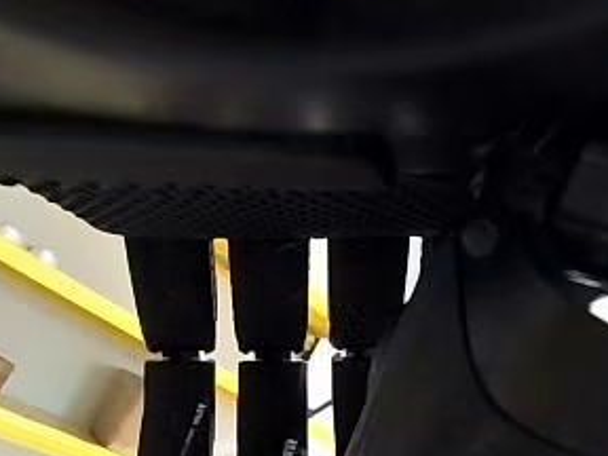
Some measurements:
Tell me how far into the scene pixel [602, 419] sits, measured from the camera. 5.7 cm.
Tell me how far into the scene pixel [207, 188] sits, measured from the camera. 8.4 cm.
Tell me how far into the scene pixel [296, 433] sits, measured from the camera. 13.7 cm.
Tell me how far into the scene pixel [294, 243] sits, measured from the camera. 12.6 cm.
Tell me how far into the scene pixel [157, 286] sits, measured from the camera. 13.5 cm.
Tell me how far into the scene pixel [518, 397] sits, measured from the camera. 5.9 cm.
